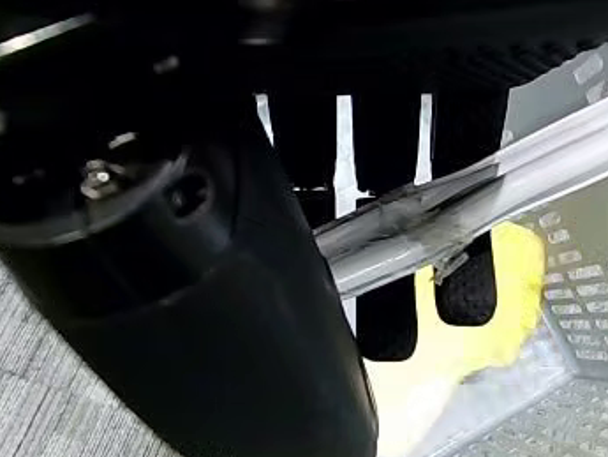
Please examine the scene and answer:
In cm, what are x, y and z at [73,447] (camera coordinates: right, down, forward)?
(-24.8, 23.6, 58.3)

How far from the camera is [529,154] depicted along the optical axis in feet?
0.356

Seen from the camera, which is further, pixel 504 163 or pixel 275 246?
pixel 504 163

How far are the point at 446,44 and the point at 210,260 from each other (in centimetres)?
3.3

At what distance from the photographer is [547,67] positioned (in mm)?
59

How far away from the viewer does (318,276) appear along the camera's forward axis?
72mm

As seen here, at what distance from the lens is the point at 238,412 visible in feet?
0.236

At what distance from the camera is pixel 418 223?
10.0cm

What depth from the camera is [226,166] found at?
6.0cm

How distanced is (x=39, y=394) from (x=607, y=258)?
0.582 m

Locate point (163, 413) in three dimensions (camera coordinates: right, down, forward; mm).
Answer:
(-19, 25, 71)

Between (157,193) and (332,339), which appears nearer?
(157,193)

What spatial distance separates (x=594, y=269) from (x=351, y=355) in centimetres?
37.5

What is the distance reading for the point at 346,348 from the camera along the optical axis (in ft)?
0.264

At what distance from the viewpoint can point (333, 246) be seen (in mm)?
102

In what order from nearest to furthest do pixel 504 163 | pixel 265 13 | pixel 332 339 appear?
1. pixel 265 13
2. pixel 332 339
3. pixel 504 163

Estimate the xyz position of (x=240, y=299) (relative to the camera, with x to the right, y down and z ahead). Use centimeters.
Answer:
(-0.7, 0.8, 6.2)

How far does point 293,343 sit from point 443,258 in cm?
4.8

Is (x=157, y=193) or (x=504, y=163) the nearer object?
(x=157, y=193)

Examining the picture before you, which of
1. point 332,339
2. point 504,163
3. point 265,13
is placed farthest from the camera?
point 504,163

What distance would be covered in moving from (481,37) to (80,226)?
4.3 cm

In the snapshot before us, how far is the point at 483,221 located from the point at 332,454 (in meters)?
0.051

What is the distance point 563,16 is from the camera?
5.0 centimetres
